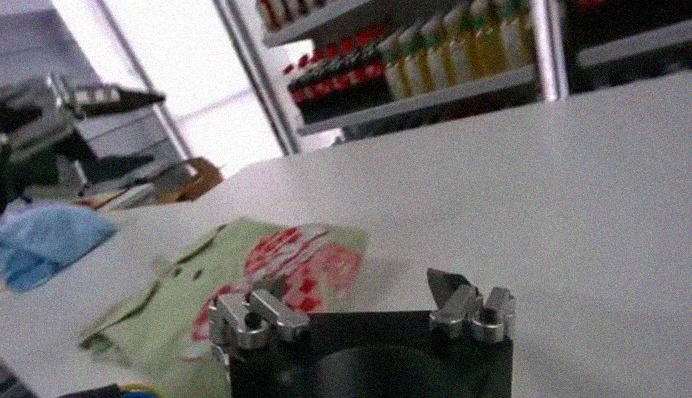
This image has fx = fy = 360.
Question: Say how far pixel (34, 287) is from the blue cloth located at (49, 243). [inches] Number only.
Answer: 3.6

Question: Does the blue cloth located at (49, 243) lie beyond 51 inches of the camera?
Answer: No

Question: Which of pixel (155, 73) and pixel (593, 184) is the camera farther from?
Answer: pixel (155, 73)

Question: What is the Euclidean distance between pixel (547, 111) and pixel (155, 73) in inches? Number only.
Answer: 118.9

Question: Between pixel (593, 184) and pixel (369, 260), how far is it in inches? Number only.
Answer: 8.9

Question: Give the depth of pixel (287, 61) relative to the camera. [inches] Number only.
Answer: 82.5

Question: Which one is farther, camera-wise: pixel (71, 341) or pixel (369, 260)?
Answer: pixel (71, 341)

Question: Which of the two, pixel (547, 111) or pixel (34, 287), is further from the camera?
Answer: pixel (34, 287)

